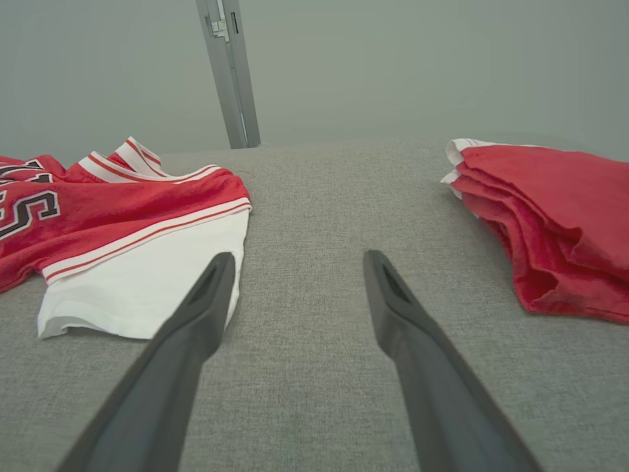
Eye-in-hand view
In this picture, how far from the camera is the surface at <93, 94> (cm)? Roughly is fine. 66 centimeters
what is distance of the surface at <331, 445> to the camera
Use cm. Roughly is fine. 15 centimeters
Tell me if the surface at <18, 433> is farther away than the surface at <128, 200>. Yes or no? no
